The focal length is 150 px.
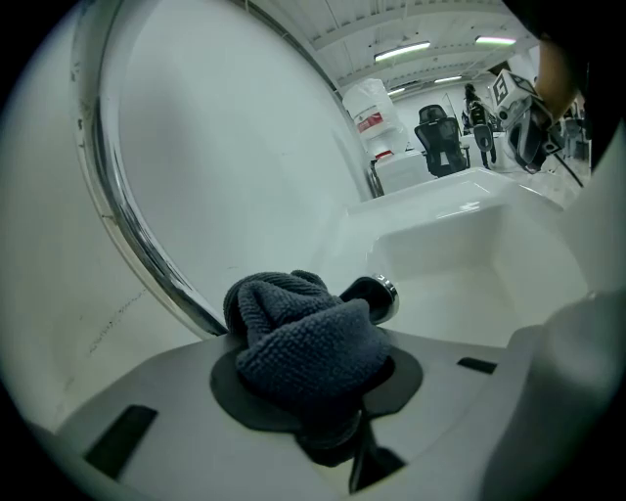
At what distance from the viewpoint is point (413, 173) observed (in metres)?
0.686

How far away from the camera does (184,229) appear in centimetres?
12.2

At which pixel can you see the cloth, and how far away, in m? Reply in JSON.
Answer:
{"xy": [303, 342], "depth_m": 0.056}

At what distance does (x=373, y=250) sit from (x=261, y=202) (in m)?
0.238

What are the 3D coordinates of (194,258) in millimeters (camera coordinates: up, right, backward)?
(-10, -122, -127)

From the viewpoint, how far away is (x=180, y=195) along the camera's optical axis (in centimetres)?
12.0

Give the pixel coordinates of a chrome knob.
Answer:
[380, 297]

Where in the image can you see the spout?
(137, 244)

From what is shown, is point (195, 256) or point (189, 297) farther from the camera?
point (195, 256)

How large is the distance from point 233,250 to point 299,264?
12.5 cm

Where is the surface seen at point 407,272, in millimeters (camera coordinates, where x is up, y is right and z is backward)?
(-56, 225, -317)

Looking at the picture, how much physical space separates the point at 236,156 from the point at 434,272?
0.454m

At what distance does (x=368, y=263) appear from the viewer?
267 mm

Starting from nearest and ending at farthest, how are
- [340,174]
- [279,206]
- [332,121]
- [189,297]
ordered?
1. [189,297]
2. [279,206]
3. [340,174]
4. [332,121]

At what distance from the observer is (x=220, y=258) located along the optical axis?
15.0 centimetres

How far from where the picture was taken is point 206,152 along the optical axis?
0.149m

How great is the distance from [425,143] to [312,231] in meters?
2.097

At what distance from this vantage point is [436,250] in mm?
275

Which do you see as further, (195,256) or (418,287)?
(418,287)

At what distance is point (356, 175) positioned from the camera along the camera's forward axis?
101.5 cm
